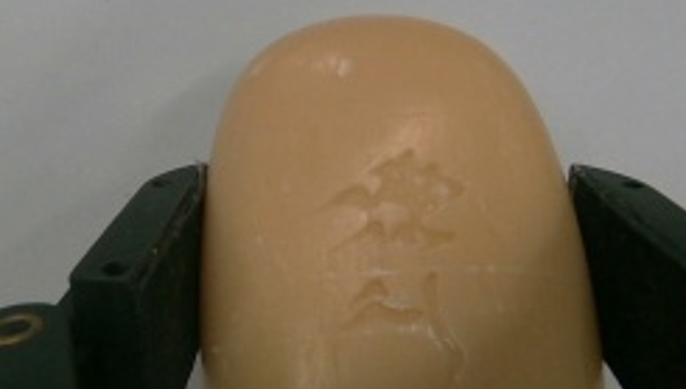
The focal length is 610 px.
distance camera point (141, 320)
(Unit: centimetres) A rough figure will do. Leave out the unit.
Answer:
7
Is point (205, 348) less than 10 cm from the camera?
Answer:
Yes.
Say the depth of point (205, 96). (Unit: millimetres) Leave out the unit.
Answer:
138
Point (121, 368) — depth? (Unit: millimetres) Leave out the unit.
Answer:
69
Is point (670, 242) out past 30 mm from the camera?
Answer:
Yes.
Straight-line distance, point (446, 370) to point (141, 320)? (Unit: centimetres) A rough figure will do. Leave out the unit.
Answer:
4
